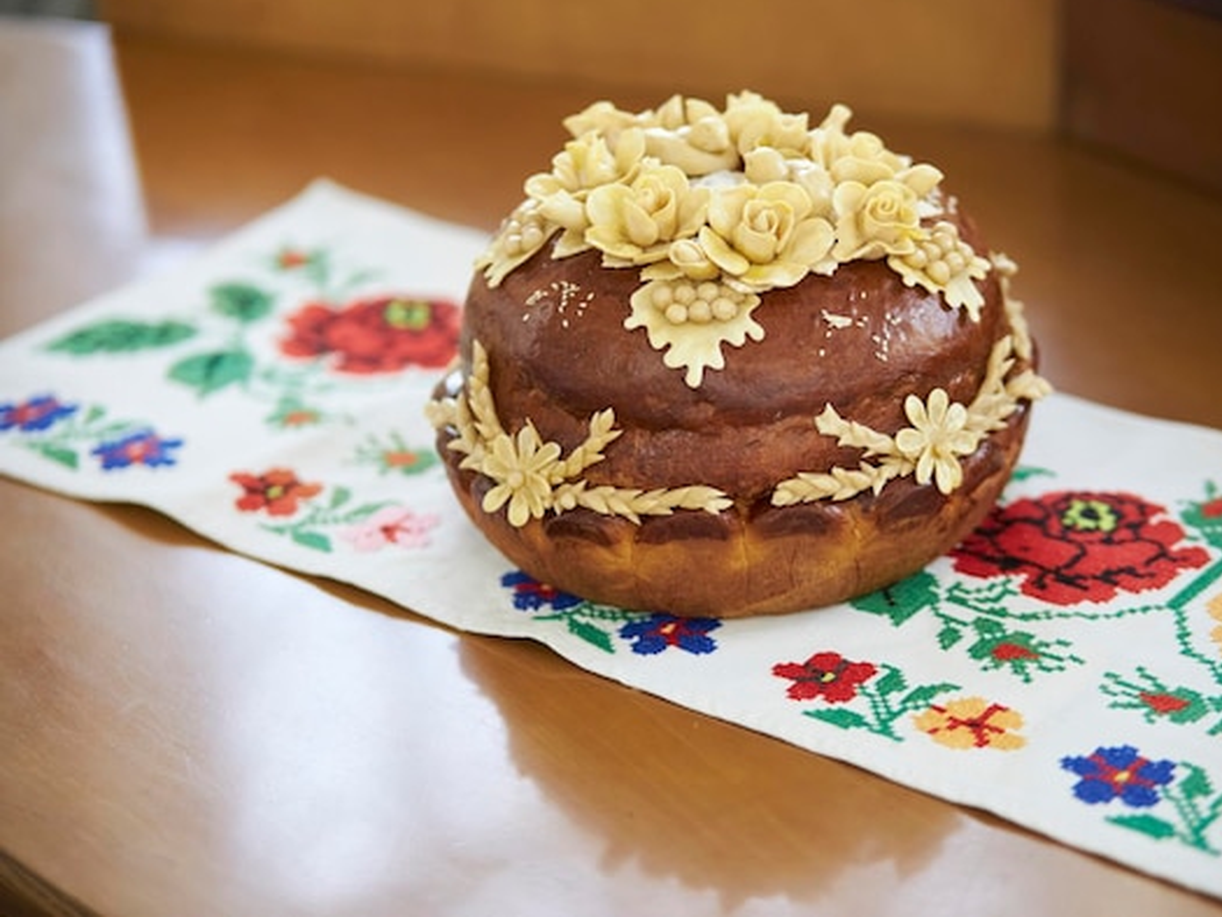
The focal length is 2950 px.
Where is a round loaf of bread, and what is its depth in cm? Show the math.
Location: (732, 364)
Endpoints: (438, 387), (1029, 345)
Span in the image = sqrt((1029 - 438)^2 + (387 - 345)^2) = 592 px
Actual span: about 25.6 cm
Depth = focal length * actual span / span in the image = 2950 * 25.6 / 592 = 127.6 cm
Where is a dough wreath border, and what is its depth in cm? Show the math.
Location: (883, 455)
Endpoints: (464, 468), (1046, 389)
Span in the image = sqrt((1046 - 464)^2 + (468 - 389)^2) = 587 px
Actual span: about 25.6 cm
Depth = focal length * actual span / span in the image = 2950 * 25.6 / 587 = 128.7 cm
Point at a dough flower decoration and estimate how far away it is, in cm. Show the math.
Location: (734, 212)
Endpoints: (524, 203), (999, 268)
Span in the image = sqrt((999 - 524)^2 + (268 - 203)^2) = 479 px
Actual span: about 20.8 cm
Depth = focal length * actual span / span in the image = 2950 * 20.8 / 479 = 128.1 cm
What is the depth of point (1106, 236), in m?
1.665
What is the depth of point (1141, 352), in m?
1.535
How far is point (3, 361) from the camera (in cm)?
159.8
